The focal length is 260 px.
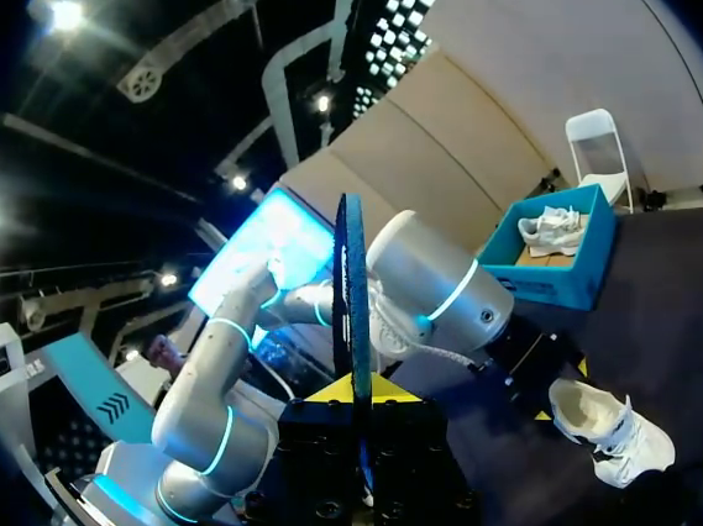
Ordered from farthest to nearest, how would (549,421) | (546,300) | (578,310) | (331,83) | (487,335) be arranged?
(331,83), (546,300), (578,310), (549,421), (487,335)

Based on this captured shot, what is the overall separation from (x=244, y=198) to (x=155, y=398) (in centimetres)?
413.5

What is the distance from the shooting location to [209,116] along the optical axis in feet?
10.71

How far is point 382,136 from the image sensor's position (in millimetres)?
2275

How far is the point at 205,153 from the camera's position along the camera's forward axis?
386.9 cm

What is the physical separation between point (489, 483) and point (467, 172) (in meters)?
2.59

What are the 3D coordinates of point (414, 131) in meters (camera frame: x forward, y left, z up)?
(2.267, -0.598, 1.297)

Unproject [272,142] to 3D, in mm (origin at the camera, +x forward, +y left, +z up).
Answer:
(4757, 1626, 2472)

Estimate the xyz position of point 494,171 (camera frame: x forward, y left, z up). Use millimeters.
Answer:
(2264, -1450, 969)

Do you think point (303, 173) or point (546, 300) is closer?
point (546, 300)

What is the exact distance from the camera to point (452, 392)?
612mm

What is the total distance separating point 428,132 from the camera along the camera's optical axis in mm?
2260

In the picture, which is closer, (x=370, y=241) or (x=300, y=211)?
(x=300, y=211)

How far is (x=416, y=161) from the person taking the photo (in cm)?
230.9

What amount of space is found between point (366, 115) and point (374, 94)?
296.5cm

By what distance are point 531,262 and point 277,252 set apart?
155.7 cm

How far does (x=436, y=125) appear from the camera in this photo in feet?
7.28

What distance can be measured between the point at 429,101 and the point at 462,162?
2.315ft

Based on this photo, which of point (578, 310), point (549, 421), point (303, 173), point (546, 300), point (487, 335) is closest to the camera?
point (487, 335)

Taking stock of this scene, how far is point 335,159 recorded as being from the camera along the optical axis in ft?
7.42

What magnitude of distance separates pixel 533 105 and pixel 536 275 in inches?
59.03

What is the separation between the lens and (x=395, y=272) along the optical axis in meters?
0.30
